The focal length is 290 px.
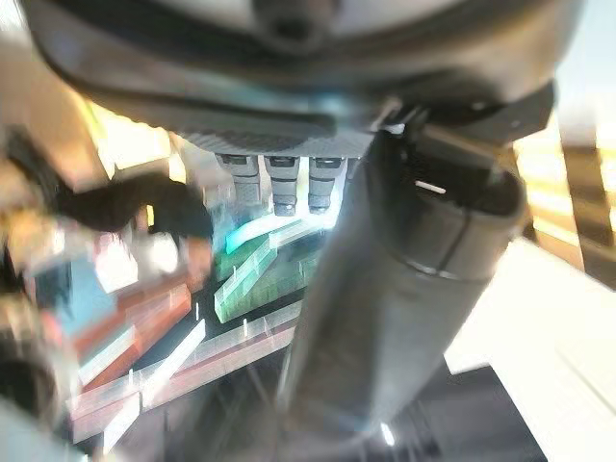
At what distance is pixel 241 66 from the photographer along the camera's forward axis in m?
0.05

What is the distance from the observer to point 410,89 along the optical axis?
0.164 feet

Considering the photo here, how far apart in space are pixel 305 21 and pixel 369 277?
0.05 m

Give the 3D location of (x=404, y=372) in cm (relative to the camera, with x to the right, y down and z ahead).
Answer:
(2.4, 3.6, 8.3)

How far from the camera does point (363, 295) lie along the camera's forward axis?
0.223 feet

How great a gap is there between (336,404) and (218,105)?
9.4 centimetres

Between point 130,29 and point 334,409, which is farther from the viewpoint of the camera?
point 334,409

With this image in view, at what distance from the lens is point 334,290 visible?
0.07 meters

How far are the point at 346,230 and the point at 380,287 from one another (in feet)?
0.05

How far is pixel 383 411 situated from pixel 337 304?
49 mm

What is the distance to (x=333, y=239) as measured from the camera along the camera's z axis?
0.241 ft

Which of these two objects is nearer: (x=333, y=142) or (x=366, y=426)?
(x=333, y=142)

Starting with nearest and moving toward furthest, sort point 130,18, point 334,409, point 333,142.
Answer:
point 130,18 < point 333,142 < point 334,409

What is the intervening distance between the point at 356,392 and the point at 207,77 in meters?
0.09

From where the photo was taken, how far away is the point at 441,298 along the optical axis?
0.213ft

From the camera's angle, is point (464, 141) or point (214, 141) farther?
point (214, 141)

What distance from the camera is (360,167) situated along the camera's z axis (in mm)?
65

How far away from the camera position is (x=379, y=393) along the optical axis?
0.293 feet

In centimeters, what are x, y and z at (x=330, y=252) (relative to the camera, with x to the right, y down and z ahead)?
(0.2, 0.2, 7.4)

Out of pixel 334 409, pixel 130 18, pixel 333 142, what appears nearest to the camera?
pixel 130 18

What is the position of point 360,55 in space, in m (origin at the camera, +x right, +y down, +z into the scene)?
(0.006, -0.029, 0.045)

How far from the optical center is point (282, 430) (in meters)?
0.14

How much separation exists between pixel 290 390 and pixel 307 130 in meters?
0.09
